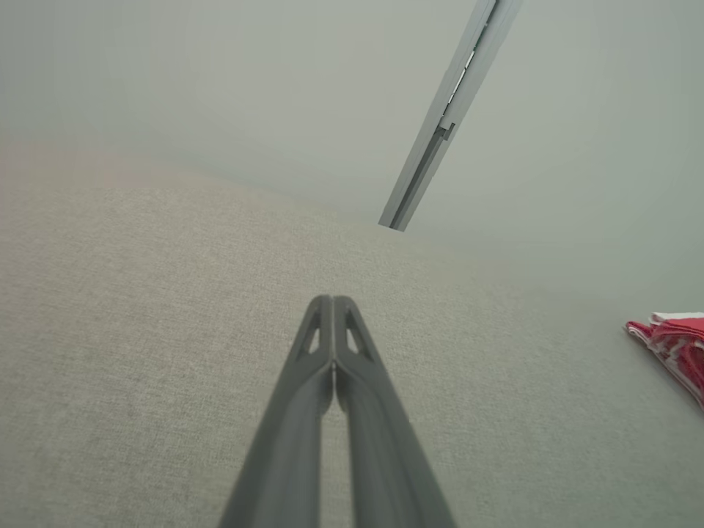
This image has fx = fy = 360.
Which is the closer of the two, the point at [612, 460] or the point at [119, 100]?
A: the point at [119, 100]
B: the point at [612, 460]
-> B
Which lies at a shorter distance from the camera: the point at [603, 488] or the point at [587, 427]?
A: the point at [587, 427]
B: the point at [603, 488]
-> B
Estimate the distance that separates the point at [603, 488] and the point at [474, 331].
A: 14 cm
B: 10 cm
-> A
Tell me the distance from the viewpoint to the point at [474, 331].
A: 21 cm
B: 34 cm
C: 13 cm
-> B
Has the point at [368, 267] got more than 20 cm of space between it and the camera?
A: No
B: Yes
-> B
From where this photo was taken, how far away is the point at [53, 476]?
A: 8 cm
B: 5 cm
C: 14 cm
D: 3 cm
-> C
Find the distance between the point at [53, 476] and the point at [612, 460].
A: 35 cm
B: 54 cm
-> A
